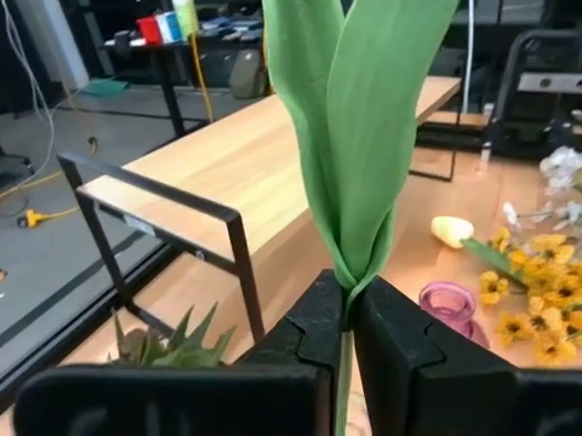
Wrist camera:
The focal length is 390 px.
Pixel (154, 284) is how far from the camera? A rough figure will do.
0.4m
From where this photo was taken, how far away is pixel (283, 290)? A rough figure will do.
0.4m
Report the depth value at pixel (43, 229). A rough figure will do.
2.3m
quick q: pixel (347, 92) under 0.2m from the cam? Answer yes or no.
Yes
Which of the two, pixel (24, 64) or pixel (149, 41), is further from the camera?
Pixel (24, 64)
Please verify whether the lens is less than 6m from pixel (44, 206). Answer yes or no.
Yes
